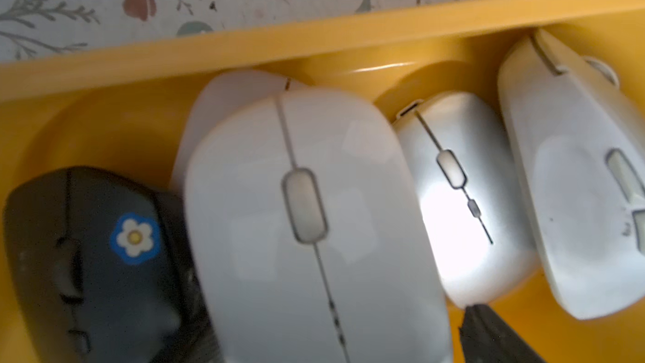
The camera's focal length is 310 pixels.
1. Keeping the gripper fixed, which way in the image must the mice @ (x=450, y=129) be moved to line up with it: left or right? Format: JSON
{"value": "left"}
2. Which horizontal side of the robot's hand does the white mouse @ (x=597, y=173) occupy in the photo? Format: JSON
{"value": "right"}
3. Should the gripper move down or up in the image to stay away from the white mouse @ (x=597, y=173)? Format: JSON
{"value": "down"}
